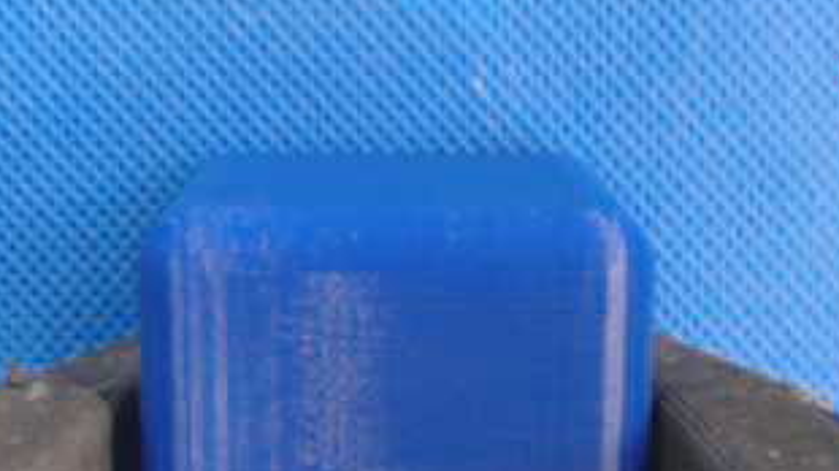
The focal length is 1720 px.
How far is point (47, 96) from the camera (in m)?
0.16
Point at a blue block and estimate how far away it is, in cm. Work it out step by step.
Location: (396, 347)
Endpoints: (144, 437), (645, 437)
Size in the image = 645 - 144 = 501 px
Physical size ≈ 3.7 cm
Depth = focal length · physical size / size in the image = 1720 · 3.7 / 501 = 12.7 cm
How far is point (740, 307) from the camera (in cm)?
16.8
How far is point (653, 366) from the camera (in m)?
0.14
